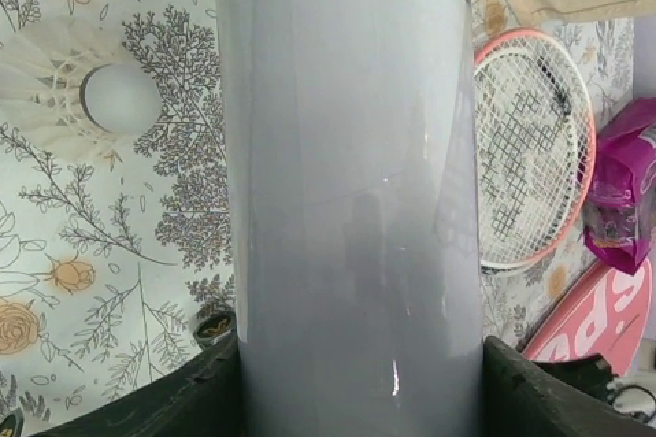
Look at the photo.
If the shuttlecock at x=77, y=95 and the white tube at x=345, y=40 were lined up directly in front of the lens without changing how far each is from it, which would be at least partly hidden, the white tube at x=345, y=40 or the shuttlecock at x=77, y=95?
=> The shuttlecock.
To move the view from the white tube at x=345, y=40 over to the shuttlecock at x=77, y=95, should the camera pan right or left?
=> Left.
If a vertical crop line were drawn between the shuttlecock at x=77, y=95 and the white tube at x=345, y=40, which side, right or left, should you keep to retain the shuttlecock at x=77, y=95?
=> Left.
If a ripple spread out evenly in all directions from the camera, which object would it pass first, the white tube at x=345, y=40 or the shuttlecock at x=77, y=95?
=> The white tube.
